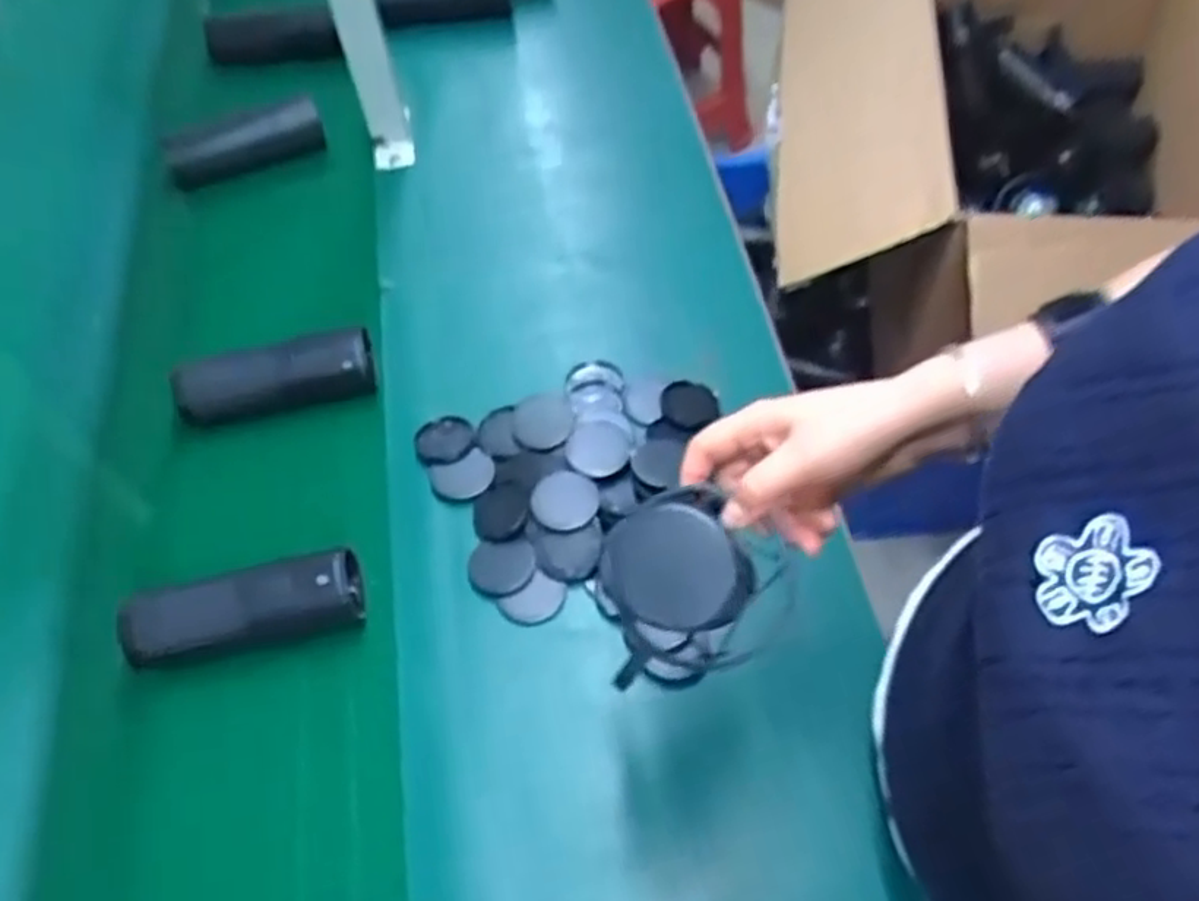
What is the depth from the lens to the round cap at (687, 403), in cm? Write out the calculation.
Edges: (660, 406), (719, 406)
Real span across the line of sight ≈ 5.0 cm
Apparent span = 719 - 660 = 59 px
Focal length ≈ 930 px
Depth = focal length * real span / apparent span = 930 * 5.0 / 59 = 78.8 cm
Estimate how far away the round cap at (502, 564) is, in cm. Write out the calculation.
Edges: (467, 568), (536, 568)
Real span across the line of sight ≈ 5.2 cm
Apparent span = 536 - 467 = 69 px
Depth = focal length * real span / apparent span = 930 * 5.2 / 69 = 70.1 cm
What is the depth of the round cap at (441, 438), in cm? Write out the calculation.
Edges: (413, 440), (474, 440)
Real span across the line of sight ≈ 5.1 cm
Apparent span = 474 - 413 = 61 px
Depth = focal length * real span / apparent span = 930 * 5.1 / 61 = 77.8 cm
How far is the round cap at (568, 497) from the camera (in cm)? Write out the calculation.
Edges: (529, 501), (600, 501)
Real span across the line of sight ≈ 5.4 cm
Apparent span = 600 - 529 = 71 px
Depth = focal length * real span / apparent span = 930 * 5.4 / 71 = 70.7 cm
